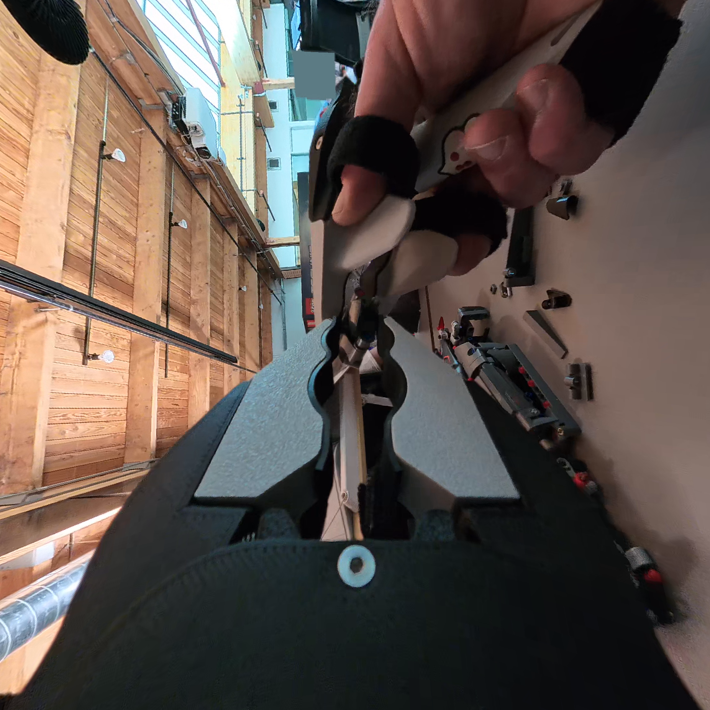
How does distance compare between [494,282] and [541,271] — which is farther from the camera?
[494,282]

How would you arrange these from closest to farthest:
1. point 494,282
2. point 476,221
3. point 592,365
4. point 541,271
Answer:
point 476,221
point 592,365
point 541,271
point 494,282

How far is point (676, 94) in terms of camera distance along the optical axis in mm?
136

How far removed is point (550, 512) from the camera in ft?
0.197

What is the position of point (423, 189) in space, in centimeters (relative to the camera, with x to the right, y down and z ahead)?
(3.5, -8.3, 15.4)

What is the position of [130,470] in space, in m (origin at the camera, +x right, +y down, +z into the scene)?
(-2.274, 1.174, 3.166)

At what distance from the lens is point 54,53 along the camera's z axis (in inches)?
44.08

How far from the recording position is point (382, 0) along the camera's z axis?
114mm

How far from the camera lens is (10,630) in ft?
4.982

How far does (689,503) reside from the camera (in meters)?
0.144

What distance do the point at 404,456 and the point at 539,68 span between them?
129mm

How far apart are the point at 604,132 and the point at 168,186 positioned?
5.760 m

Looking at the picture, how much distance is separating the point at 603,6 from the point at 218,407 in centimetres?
16.3

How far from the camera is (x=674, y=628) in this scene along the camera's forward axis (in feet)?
0.511

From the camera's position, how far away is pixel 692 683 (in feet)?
0.488

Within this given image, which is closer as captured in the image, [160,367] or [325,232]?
[325,232]

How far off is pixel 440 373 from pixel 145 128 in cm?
564.0

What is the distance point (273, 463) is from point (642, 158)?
0.222m

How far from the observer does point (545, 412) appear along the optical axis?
23.9cm

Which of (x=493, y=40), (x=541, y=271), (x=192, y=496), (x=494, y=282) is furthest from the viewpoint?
(x=494, y=282)

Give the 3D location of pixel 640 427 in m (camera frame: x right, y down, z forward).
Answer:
(0.156, 0.040, 0.167)

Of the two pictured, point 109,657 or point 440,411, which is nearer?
point 109,657
